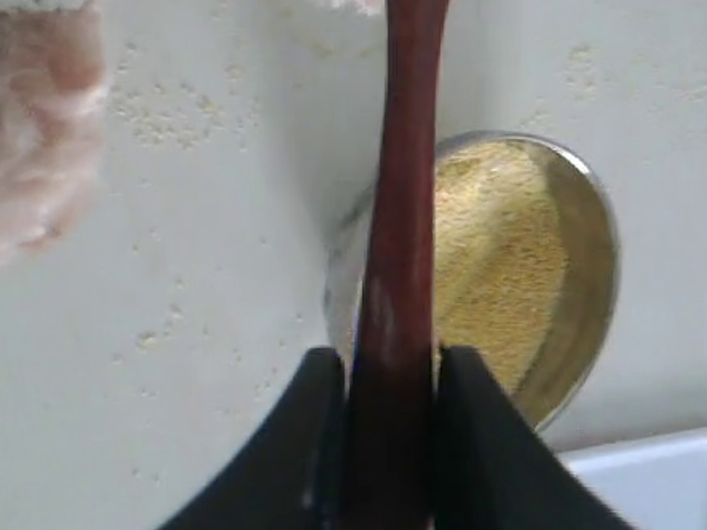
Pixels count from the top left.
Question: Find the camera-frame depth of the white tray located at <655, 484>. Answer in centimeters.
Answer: 50.9 centimeters.

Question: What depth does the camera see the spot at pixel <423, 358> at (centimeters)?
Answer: 10.7 centimeters.

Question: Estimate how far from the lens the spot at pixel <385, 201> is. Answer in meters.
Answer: 0.109 meters.

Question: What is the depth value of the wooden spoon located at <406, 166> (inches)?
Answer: 4.3 inches.

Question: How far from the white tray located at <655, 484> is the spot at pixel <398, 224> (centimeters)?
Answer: 46.5 centimeters.

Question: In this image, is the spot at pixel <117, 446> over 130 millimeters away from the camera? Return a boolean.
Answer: True

